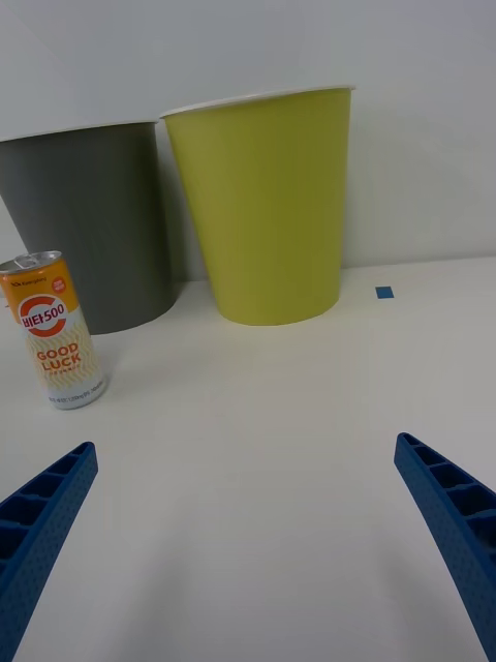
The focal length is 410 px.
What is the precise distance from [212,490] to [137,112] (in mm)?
490

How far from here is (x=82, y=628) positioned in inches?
7.80

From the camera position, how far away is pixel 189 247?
619 millimetres

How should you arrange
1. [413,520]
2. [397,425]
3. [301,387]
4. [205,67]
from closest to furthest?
1. [413,520]
2. [397,425]
3. [301,387]
4. [205,67]

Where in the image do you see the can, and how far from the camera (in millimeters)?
(53, 329), 331 millimeters

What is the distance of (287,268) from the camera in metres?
0.433

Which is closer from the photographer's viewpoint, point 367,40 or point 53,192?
point 53,192

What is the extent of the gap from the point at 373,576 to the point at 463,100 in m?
0.525

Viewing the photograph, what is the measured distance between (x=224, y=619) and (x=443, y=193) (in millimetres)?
545

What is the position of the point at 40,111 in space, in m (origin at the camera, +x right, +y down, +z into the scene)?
(-0.280, -0.301, 0.546)

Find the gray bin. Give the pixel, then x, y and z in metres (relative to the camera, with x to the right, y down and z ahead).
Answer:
(98, 222), at (-0.163, -0.120, 0.445)

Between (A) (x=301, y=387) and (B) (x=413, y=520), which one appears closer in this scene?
(B) (x=413, y=520)

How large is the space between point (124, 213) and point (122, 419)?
9.31 inches

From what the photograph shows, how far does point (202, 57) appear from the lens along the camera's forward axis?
0.489 metres

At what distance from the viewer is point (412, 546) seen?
8.38 inches

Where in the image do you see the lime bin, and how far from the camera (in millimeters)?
[269, 208], 399 millimeters

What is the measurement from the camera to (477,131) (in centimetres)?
49.5

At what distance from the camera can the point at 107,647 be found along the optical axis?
0.189 meters

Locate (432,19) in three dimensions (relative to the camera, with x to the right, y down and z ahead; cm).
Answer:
(20.6, -34.6, 44.5)

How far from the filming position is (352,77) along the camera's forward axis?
0.481 metres
